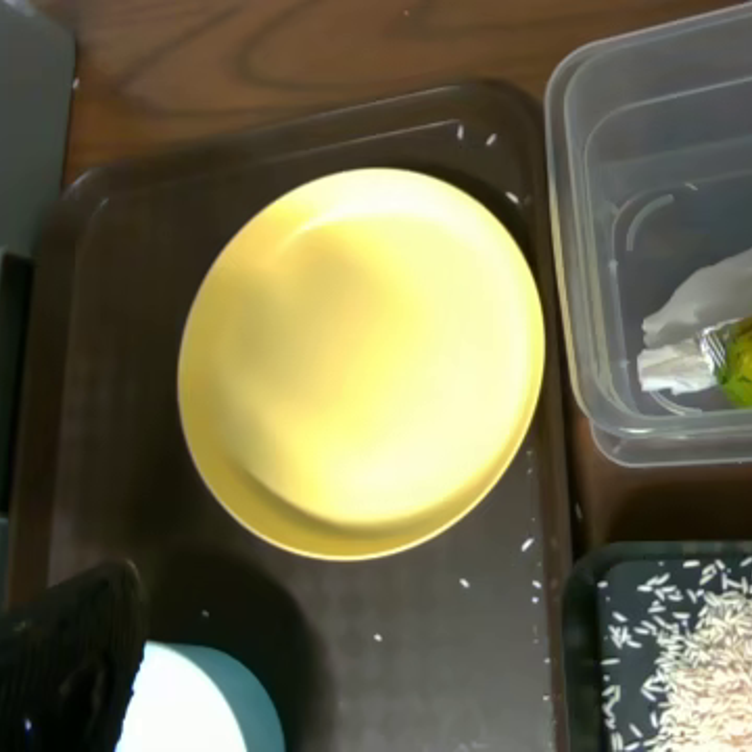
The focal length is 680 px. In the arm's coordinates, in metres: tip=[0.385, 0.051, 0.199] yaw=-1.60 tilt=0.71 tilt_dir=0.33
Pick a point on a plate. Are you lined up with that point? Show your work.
Plate: at (362, 351)
Where the gripper would land if lowered vertically: (609, 561)
Offset right in the image ≈ -0.116 m
Offset up in the image ≈ 0.098 m
Image right, in the arm's axes = (cos(yaw), sin(yaw)) = (cos(-1.60), sin(-1.60)) = (-0.029, -1.000)
Image up, in the arm's axes = (-sin(yaw), cos(yaw)) = (1.000, -0.029)
Move = offset right × image right + offset up × image up = -0.116 × (-0.029, -1.000) + 0.098 × (1.000, -0.029) = (0.101, 0.113) m
Goal = tip + move = (0.385, 0.051) + (0.101, 0.113) = (0.486, 0.164) m
Distance to move = √(0.101² + 0.113²) = 0.152 m
Lined up (within 0.02 m)? 0.152 ≥ 0.02, so no
